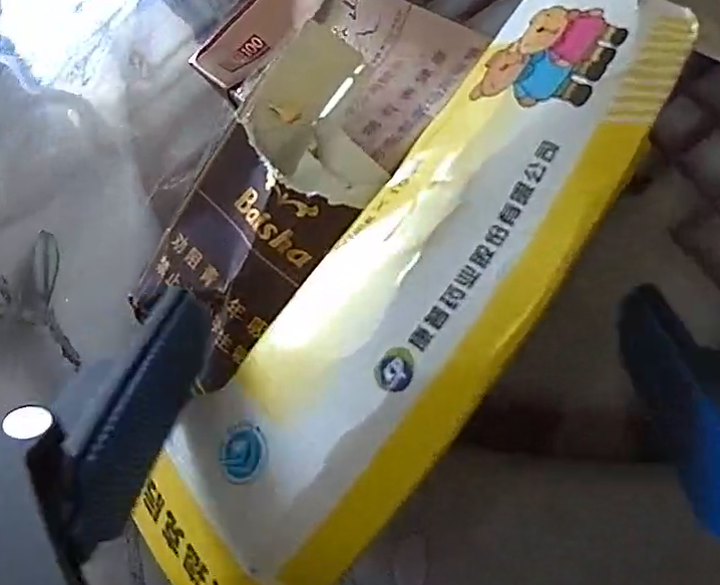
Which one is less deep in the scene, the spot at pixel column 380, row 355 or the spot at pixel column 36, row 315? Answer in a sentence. Of the spot at pixel column 380, row 355 and the spot at pixel column 36, row 315, the lower depth value goes to the spot at pixel column 380, row 355.
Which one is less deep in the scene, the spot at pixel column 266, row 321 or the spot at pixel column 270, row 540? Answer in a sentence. Of the spot at pixel column 266, row 321 and the spot at pixel column 270, row 540, the lower depth value goes to the spot at pixel column 270, row 540.
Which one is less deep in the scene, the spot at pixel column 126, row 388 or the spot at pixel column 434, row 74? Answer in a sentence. Of the spot at pixel column 126, row 388 and the spot at pixel column 434, row 74, the lower depth value goes to the spot at pixel column 126, row 388.
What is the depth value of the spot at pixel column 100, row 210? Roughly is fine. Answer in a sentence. The z-distance from the camera to the spot at pixel column 100, row 210 is 21 cm.
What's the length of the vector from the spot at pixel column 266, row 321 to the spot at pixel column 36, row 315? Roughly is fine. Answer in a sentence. distance from the spot at pixel column 266, row 321 to the spot at pixel column 36, row 315 is roughly 13 cm
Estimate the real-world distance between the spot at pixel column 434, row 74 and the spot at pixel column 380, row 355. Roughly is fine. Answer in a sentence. The actual distance between the spot at pixel column 434, row 74 and the spot at pixel column 380, row 355 is close to 8 cm.
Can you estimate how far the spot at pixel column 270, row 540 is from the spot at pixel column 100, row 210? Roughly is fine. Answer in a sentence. Measured point to point, the spot at pixel column 100, row 210 and the spot at pixel column 270, row 540 are 16 cm apart.
